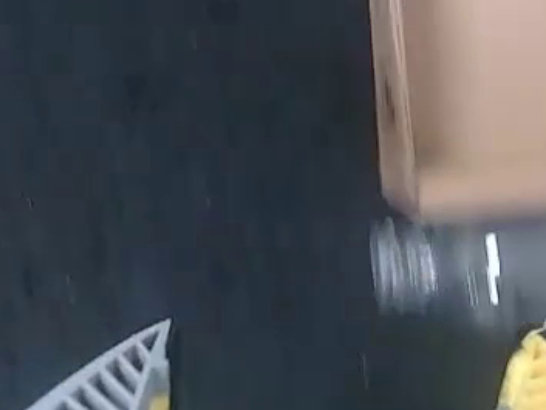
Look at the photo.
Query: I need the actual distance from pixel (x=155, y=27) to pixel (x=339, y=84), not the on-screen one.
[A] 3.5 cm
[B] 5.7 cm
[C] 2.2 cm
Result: B
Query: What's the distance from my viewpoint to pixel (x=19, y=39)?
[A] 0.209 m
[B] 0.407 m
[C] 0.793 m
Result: A
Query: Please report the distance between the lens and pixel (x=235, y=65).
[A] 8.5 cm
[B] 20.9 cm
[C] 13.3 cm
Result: B
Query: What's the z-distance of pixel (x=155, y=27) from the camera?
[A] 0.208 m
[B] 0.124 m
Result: A
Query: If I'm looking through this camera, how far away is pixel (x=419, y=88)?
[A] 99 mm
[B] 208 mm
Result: B
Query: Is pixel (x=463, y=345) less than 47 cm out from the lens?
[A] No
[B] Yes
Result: B
